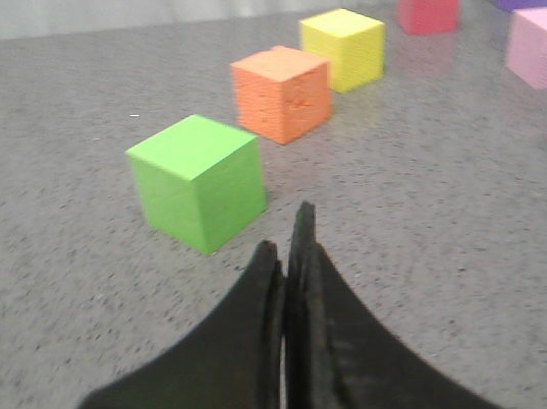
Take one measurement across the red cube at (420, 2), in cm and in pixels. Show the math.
Physical size ~ 7.5 cm
Edge pixels: (398, 2), (458, 2)
Size in the image = 458 - 398 = 60 px
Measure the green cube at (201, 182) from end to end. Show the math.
Physical size ~ 9.1 cm
Edge pixels: (183, 119), (220, 245)
Size in the image = sqrt((220 - 183)**2 + (245 - 119)**2) = 131 px
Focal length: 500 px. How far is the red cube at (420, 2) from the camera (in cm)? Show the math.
Distance from the camera = focal length * physical size / size in the image = 500 * 7.5 / 60 = 62.5 cm
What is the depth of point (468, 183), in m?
0.375
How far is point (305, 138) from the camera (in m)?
0.442
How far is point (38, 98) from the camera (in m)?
0.540
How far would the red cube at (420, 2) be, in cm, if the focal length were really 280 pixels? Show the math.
Distance from the camera = focal length * physical size / size in the image = 280 * 7.5 / 60 = 35.0 cm
